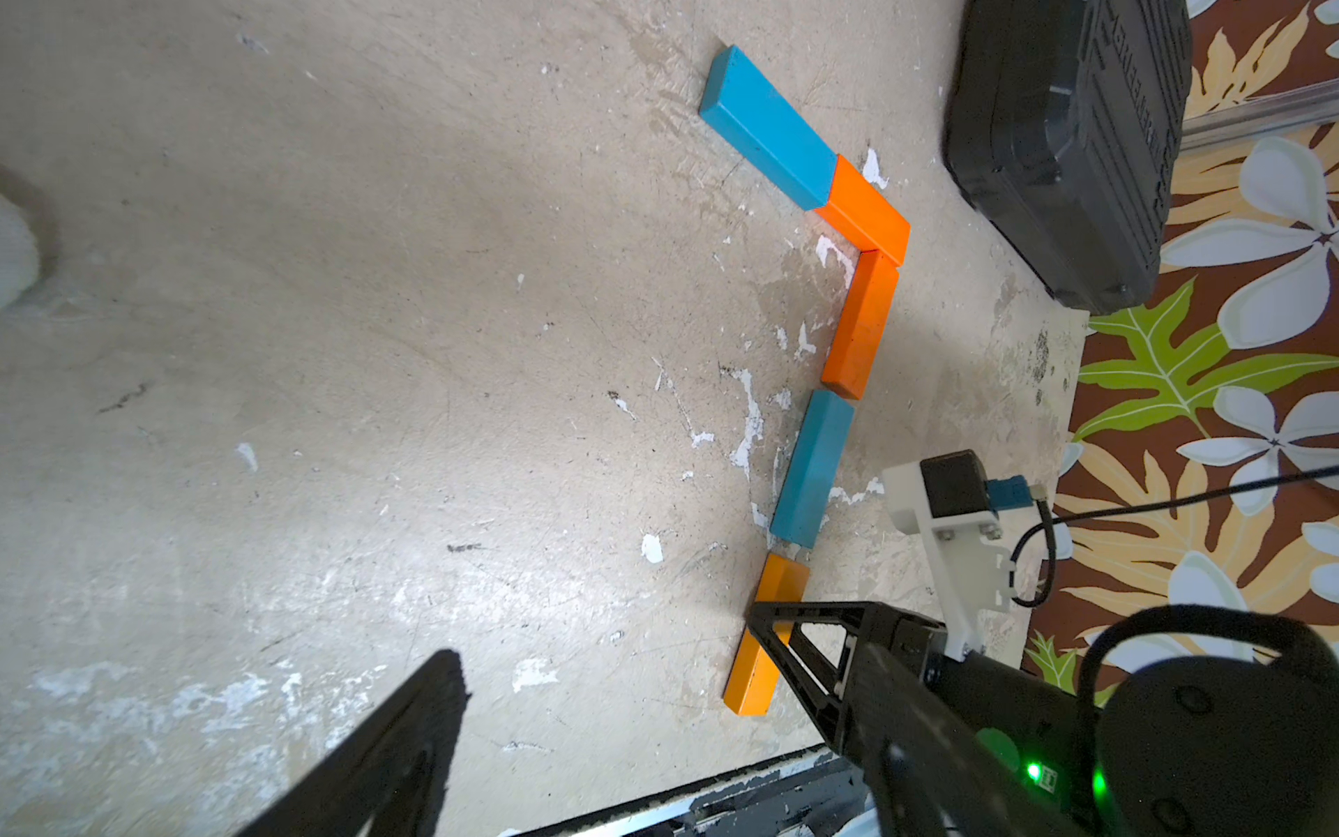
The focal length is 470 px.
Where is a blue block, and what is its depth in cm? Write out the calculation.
Location: (811, 471)
Edge pixels: (790, 542), (836, 394)
Size in pixels = √((836 − 790)² + (542 − 394)²) = 155 px
Physical size ≈ 9.0 cm
Distance from the camera = focal length × physical size / size in pixels = 470 × 9.0 / 155 = 27.3 cm
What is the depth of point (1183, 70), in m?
0.496
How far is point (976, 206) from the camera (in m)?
0.395
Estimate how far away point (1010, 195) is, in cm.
36.7
